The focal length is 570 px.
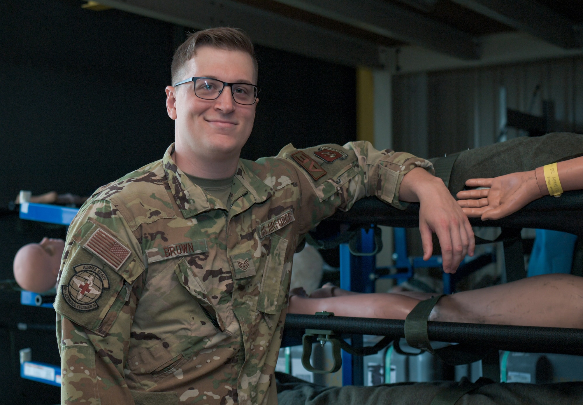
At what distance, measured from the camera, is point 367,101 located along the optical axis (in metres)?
6.39

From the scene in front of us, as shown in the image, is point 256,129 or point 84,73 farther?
point 256,129

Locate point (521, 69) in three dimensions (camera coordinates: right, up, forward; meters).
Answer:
(2.38, 1.38, 5.95)

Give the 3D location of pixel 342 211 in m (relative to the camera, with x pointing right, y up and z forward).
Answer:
(0.15, -0.03, 1.67)

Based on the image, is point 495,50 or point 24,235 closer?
point 24,235

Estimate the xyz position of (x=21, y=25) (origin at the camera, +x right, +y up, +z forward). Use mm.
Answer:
(-1649, 1082, 3502)

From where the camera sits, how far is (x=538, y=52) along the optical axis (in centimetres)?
564

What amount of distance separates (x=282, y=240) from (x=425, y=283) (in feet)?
9.33

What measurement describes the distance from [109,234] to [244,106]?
0.46m

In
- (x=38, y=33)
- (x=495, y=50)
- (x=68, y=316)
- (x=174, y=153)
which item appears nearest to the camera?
(x=68, y=316)

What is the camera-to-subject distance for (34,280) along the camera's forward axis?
266 cm

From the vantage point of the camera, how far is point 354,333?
5.03 feet

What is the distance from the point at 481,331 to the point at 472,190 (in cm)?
35

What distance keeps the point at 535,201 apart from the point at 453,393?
0.55 meters

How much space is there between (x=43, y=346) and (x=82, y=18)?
2.15m

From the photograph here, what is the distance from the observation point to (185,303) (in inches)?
54.7

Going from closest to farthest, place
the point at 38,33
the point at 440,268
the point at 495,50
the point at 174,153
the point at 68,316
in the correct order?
the point at 68,316
the point at 174,153
the point at 38,33
the point at 440,268
the point at 495,50

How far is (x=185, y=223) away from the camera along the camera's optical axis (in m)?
1.41

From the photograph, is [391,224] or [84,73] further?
[84,73]

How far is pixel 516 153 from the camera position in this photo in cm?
144

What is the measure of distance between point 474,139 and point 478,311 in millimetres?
4913

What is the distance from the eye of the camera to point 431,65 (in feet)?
20.5

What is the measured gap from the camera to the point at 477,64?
6.06m
